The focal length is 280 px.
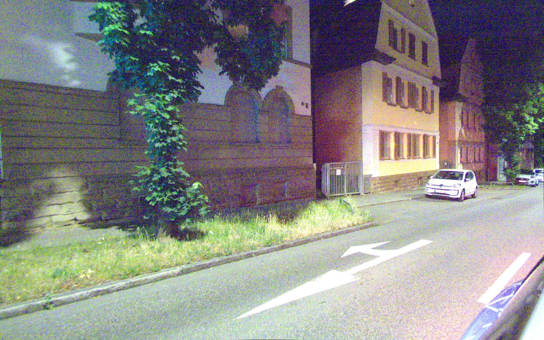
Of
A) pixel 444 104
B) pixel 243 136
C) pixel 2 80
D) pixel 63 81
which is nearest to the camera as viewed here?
pixel 2 80

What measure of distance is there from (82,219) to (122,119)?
97.4 inches

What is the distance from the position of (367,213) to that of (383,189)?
26.2ft

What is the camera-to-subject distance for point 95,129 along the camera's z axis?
6.56 meters

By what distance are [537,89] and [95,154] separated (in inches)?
1144

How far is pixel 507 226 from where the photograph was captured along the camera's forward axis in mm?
7325

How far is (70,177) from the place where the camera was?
6.23 meters

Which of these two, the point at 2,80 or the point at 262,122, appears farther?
the point at 262,122

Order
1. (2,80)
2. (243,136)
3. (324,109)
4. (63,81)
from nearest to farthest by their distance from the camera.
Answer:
(2,80)
(63,81)
(243,136)
(324,109)

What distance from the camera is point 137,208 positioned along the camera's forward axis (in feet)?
23.0

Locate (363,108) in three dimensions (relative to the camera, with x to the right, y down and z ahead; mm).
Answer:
(5053, -2990, 14970)

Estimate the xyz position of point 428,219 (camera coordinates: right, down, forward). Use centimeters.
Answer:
(476, 150, 836)

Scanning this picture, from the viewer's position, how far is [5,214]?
552 centimetres

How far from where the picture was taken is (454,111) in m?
23.2

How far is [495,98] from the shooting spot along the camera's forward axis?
75.0 feet

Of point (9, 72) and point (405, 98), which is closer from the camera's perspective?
point (9, 72)

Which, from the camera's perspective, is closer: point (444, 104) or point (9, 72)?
point (9, 72)

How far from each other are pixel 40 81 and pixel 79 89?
682 millimetres

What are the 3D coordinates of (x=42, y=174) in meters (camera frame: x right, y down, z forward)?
(-4.76, 0.16, 5.94)

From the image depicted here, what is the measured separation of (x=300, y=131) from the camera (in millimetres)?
11007

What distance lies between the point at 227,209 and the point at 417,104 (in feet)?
52.6

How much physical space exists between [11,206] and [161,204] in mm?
3448

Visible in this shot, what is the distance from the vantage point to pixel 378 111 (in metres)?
14.8
